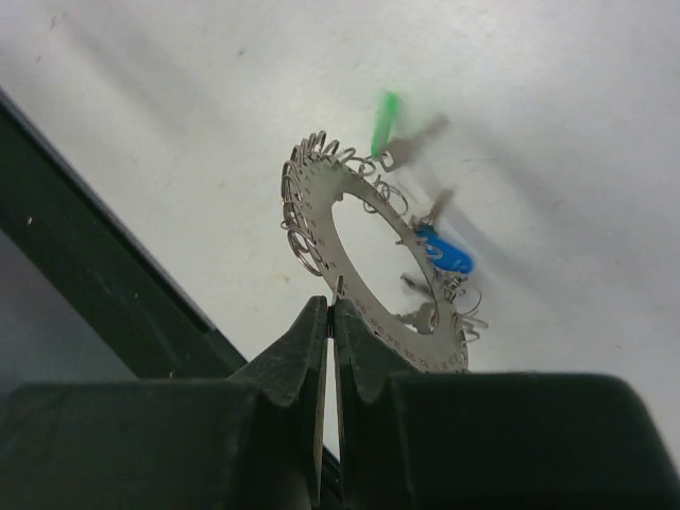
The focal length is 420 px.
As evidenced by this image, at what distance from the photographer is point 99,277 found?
1.542ft

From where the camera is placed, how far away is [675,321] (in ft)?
0.899

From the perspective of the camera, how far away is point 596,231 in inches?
10.77

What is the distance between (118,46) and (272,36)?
15.3 centimetres

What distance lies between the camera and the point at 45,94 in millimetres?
411

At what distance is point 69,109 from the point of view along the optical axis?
0.406 meters

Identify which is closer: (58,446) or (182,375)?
(58,446)

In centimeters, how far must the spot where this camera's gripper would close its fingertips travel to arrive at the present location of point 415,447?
11.9

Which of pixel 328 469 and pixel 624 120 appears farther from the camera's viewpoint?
pixel 328 469

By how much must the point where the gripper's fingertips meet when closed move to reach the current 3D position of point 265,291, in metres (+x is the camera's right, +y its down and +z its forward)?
(-0.065, 0.017, 0.242)

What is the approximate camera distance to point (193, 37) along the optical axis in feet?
1.089

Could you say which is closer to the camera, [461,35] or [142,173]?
[461,35]

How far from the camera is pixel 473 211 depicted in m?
0.299

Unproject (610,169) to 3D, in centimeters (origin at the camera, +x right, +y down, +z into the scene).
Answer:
(17.1, -5.3, 25.9)

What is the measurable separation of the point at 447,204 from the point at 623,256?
0.389 ft

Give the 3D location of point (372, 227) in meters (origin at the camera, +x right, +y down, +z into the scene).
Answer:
(0.027, -0.020, 0.331)

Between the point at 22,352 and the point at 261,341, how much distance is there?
41.4cm

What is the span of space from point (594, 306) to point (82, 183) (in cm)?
48.1

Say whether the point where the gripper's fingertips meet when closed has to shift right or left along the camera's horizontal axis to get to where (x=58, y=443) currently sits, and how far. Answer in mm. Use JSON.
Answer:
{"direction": "left", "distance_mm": 17}

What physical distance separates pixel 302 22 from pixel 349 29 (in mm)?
36

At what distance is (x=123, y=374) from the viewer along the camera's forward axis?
51.5 cm

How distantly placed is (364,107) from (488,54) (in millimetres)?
88

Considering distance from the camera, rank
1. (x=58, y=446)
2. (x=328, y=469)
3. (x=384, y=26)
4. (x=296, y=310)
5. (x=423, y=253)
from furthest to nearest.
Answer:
(x=328, y=469), (x=296, y=310), (x=423, y=253), (x=384, y=26), (x=58, y=446)

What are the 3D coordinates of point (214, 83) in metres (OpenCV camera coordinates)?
(-0.101, -0.139, 0.339)

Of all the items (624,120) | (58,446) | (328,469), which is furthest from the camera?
(328,469)

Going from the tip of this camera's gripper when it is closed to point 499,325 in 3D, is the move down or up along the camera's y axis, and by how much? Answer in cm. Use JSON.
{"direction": "down", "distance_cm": 3.6}

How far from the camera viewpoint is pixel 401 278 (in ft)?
1.103
